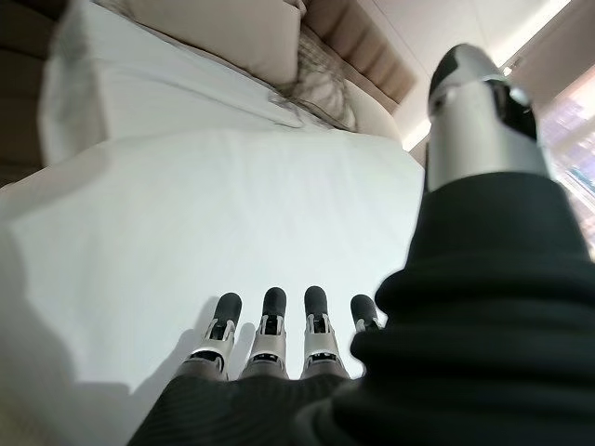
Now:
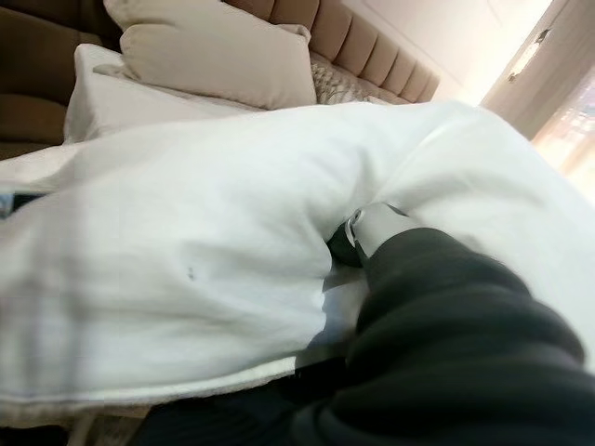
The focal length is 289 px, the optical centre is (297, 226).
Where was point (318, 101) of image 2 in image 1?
[297, 76]
